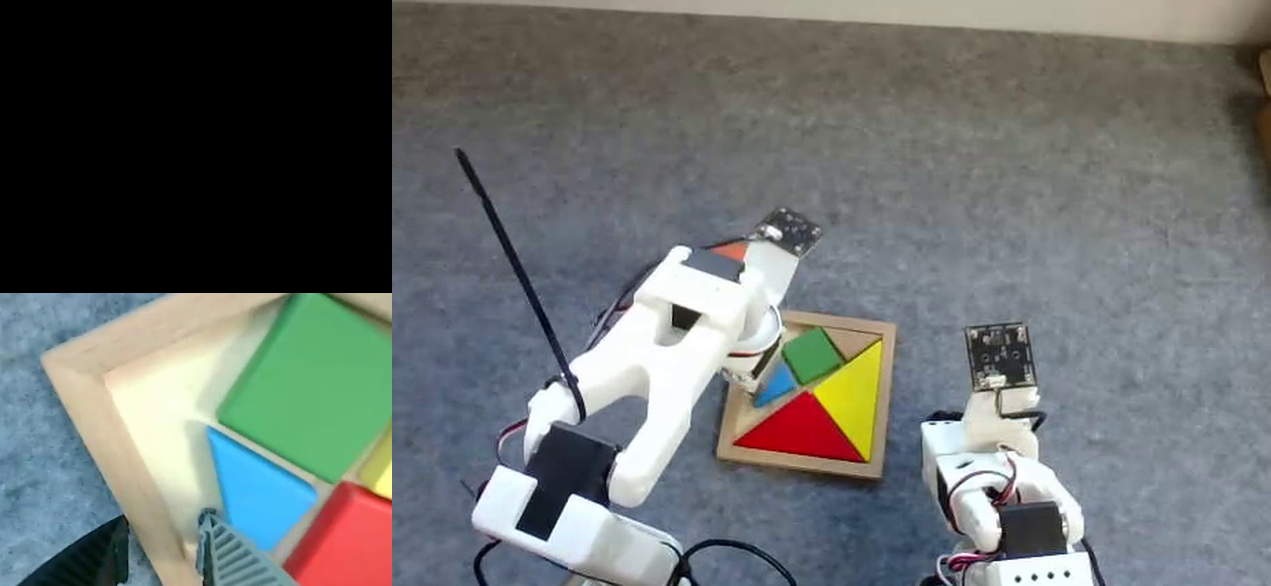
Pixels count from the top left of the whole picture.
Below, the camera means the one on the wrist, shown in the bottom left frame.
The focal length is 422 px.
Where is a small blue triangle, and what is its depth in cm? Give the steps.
Position in the image: (258, 492)
Edge pixels: (227, 519), (266, 458)
Size in pixels = sqrt((266 - 227)**2 + (519 - 458)**2) = 72 px
Actual size ~ 2.0 cm
Distance = focal length * actual size / size in pixels = 422 * 2.0 / 72 = 11.7 cm
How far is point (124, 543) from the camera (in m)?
0.117
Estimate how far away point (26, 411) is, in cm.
11.3
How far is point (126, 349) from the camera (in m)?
0.097
